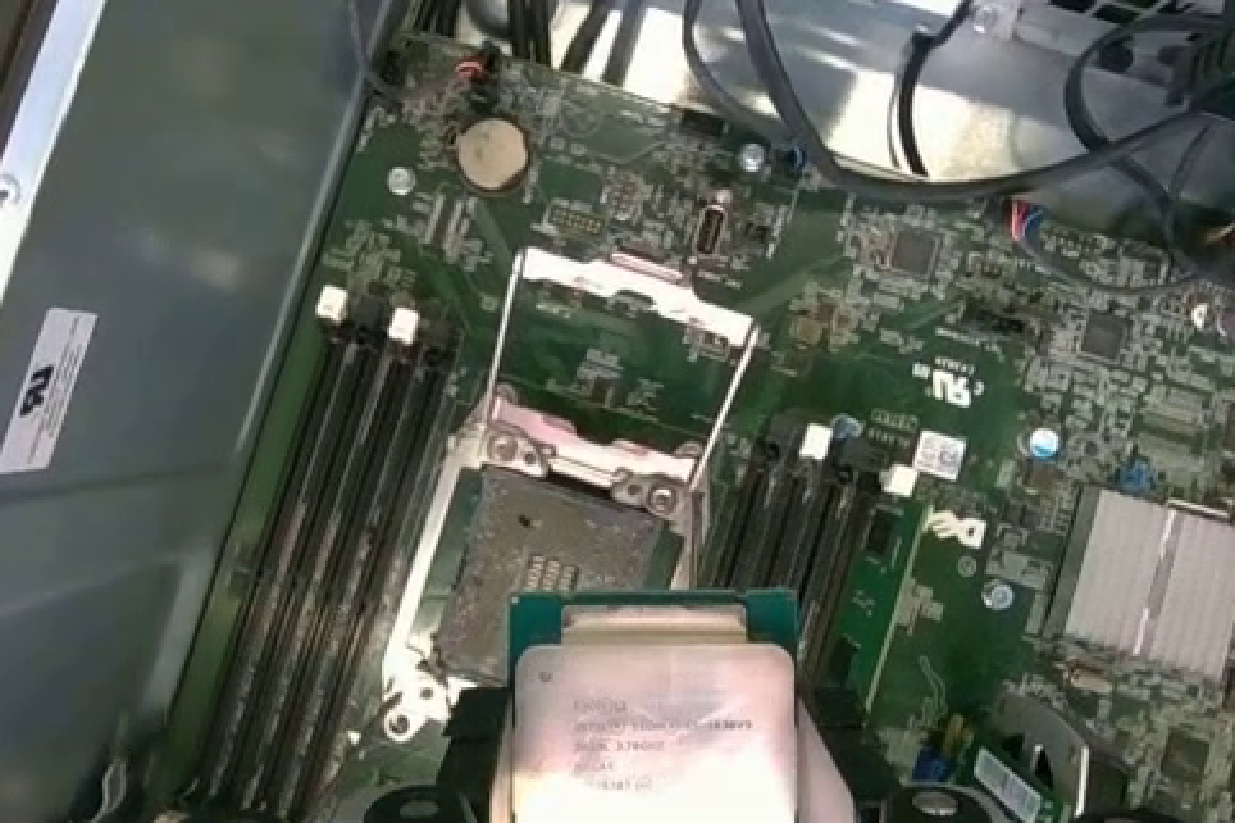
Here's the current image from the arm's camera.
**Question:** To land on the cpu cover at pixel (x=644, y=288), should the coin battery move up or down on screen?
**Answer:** Down.

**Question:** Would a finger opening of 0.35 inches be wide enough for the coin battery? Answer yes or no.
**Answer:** No.

